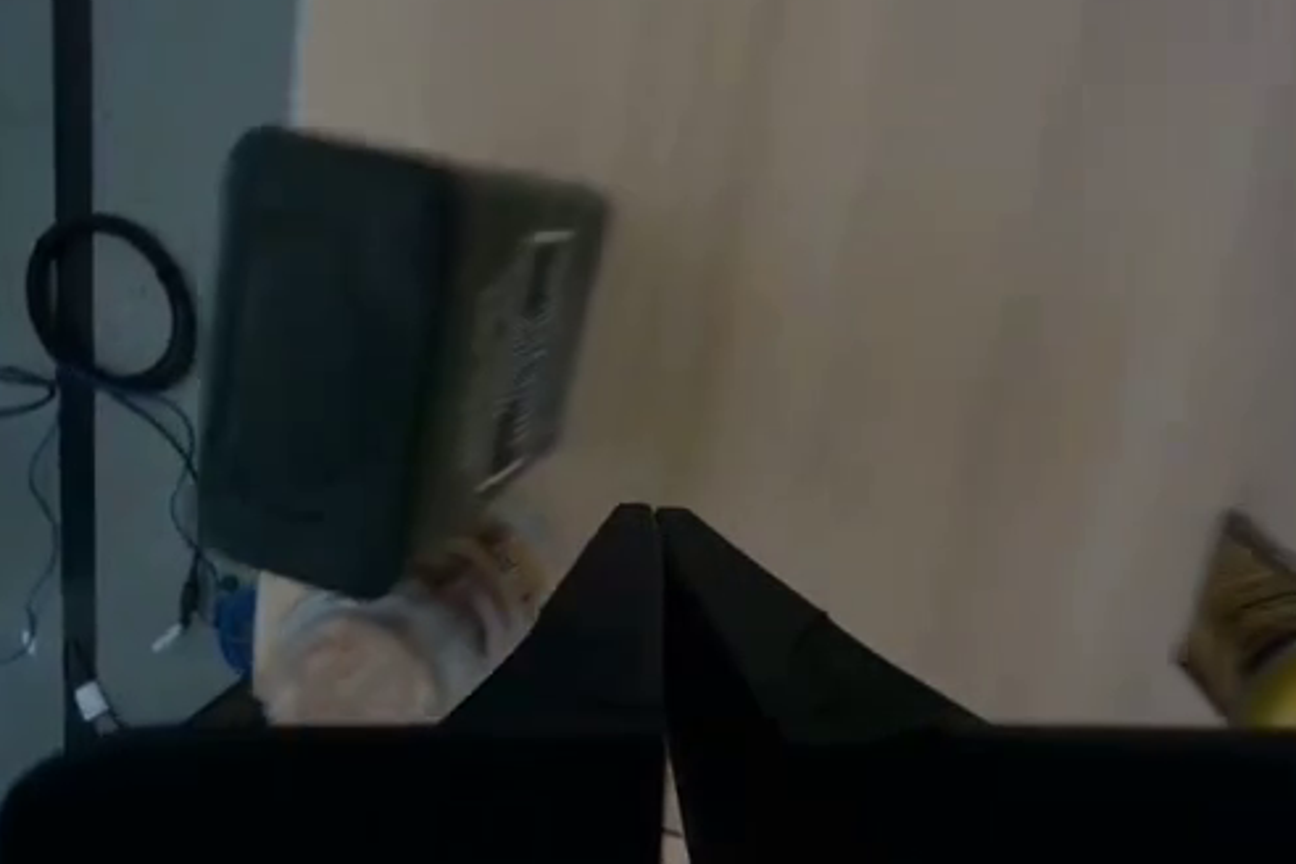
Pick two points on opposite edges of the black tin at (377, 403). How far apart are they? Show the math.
Physical size ≈ 5.4 cm
Edges: (341, 594), (424, 157)
Size in the image = √((424 - 341)² + (594 - 157)²) = 445 px
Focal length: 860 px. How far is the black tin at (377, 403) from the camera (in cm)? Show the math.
Depth = focal length · physical size / size in the image = 860 · 5.4 / 445 = 10.4 cm
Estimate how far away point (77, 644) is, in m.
1.455
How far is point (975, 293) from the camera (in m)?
0.155
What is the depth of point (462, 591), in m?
0.149
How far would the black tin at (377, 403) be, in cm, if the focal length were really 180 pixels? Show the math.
Depth = focal length · physical size / size in the image = 180 · 5.4 / 445 = 2.2 cm
